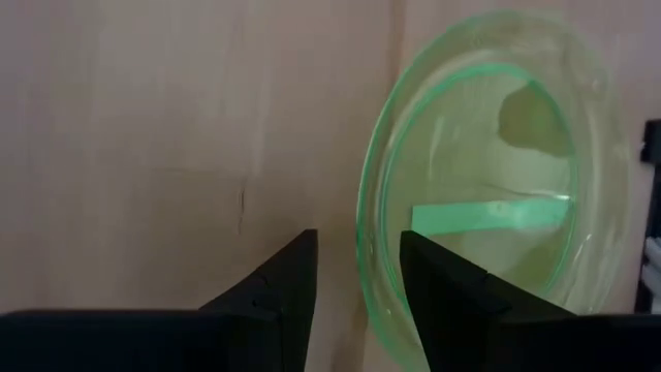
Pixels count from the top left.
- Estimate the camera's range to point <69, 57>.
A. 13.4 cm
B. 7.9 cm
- B
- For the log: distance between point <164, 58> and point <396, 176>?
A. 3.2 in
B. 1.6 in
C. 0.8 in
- A
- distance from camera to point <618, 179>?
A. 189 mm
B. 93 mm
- A
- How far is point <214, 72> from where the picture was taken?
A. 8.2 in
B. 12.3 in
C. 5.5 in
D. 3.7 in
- D
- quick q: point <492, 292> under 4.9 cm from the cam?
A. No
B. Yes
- A
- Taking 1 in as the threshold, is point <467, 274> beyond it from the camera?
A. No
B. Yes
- B
